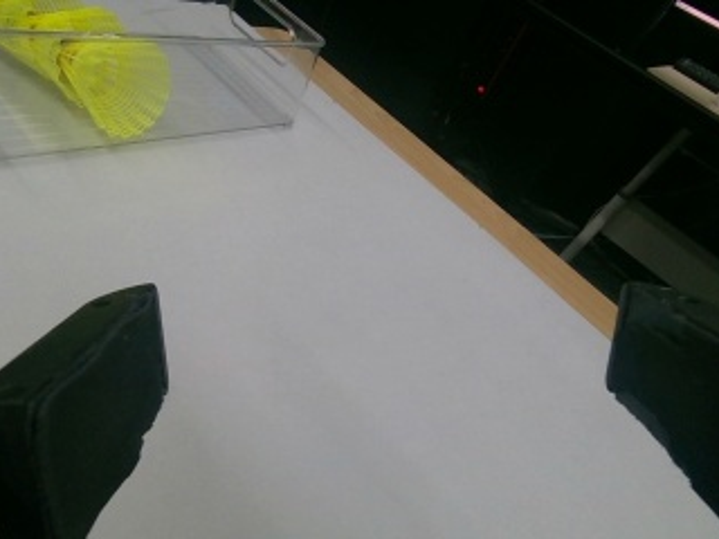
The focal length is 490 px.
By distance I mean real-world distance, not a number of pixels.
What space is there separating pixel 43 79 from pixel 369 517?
0.905 feet

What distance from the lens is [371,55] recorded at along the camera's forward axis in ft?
4.969

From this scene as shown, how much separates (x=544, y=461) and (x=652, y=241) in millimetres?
1509

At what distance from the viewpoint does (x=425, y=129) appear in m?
1.695

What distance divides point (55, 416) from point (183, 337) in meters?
0.192

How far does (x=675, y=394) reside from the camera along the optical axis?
0.254 feet

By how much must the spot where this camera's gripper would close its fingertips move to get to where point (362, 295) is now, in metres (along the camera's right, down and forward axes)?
(-0.004, 0.010, 0.203)

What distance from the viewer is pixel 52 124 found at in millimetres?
277

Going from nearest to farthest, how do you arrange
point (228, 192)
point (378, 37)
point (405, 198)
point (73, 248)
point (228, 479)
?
point (228, 479)
point (73, 248)
point (228, 192)
point (405, 198)
point (378, 37)

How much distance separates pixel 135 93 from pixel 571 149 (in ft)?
5.260

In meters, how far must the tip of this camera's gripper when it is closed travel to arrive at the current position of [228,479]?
0.136

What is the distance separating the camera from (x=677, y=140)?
141.3cm

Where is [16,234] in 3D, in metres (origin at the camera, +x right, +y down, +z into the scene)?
(-0.175, -0.018, 0.243)

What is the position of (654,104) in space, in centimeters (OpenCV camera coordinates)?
(57.8, -32.4, 96.8)

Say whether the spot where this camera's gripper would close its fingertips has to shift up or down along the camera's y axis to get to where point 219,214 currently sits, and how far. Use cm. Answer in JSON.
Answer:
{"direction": "up", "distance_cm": 4.2}

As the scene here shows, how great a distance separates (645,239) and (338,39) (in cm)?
113.7

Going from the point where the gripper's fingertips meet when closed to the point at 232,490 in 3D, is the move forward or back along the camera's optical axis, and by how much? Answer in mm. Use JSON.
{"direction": "forward", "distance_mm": 88}

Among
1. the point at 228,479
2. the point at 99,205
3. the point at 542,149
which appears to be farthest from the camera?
the point at 542,149

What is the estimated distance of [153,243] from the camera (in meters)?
0.276

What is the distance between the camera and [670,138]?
1425 mm

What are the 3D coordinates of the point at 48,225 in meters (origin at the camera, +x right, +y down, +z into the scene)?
(-0.166, -0.023, 0.254)

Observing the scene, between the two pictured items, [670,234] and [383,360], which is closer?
[383,360]

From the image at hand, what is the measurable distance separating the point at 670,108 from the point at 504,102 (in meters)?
0.947

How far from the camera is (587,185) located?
64.21 inches

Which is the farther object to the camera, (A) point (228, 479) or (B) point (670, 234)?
(B) point (670, 234)

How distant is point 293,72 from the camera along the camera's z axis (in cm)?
37.7

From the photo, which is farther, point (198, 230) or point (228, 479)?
point (198, 230)
